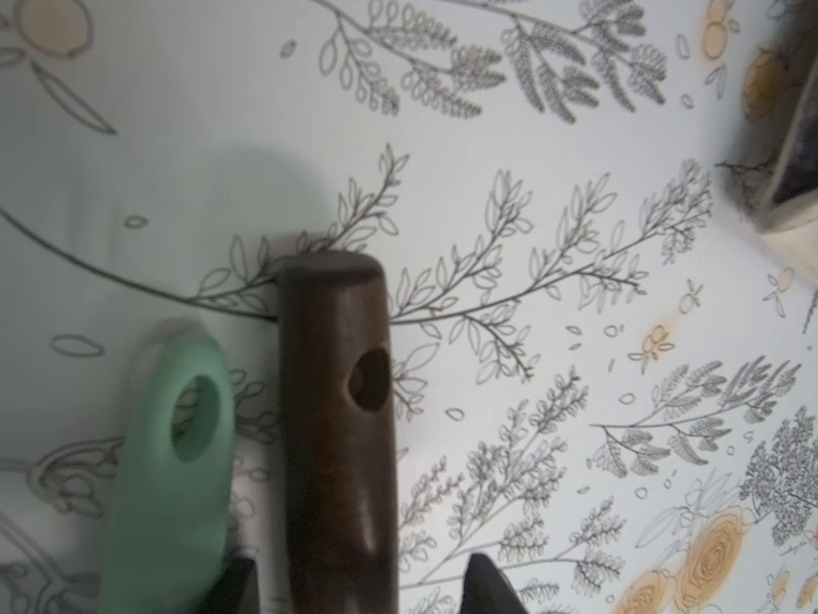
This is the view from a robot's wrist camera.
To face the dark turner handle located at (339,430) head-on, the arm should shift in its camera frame up.
